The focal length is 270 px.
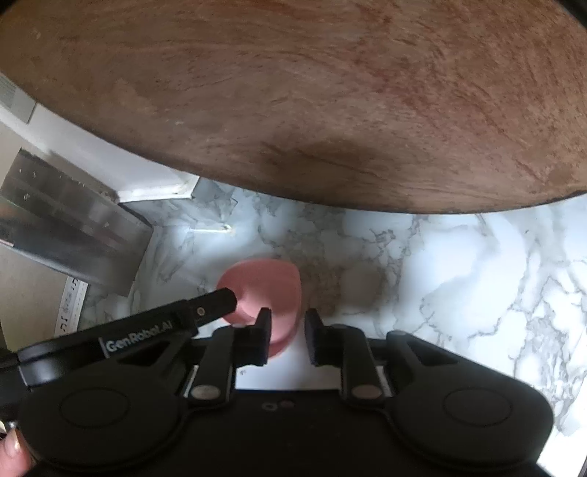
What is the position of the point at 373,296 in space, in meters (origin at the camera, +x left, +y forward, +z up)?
(-0.058, 0.176, -0.031)

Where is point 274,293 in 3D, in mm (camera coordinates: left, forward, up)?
(8, 169, -27)

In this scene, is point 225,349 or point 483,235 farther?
point 483,235

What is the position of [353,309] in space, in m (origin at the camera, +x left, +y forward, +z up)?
(-0.045, 0.179, -0.040)

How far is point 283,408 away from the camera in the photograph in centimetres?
5.3

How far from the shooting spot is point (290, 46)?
74mm

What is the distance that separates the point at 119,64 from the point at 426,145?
0.143 meters

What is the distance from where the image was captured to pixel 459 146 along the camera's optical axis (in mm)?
104

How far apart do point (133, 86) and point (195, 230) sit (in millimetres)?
191

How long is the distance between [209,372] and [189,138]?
0.388ft

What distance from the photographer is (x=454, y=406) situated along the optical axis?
0.045 m

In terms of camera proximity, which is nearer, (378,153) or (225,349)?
(225,349)

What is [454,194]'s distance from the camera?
0.145 m

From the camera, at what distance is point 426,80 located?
7.7 centimetres

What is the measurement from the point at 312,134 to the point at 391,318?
12.3 centimetres

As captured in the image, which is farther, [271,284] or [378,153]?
[271,284]

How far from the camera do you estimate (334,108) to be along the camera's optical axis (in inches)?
3.99

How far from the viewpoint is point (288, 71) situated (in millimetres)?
86

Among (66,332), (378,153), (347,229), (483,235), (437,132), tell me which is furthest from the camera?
(66,332)

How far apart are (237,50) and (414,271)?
163 millimetres

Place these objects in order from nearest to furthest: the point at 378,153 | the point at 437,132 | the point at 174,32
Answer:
the point at 174,32
the point at 437,132
the point at 378,153

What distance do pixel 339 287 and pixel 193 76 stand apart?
0.516 feet

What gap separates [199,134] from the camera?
127 mm
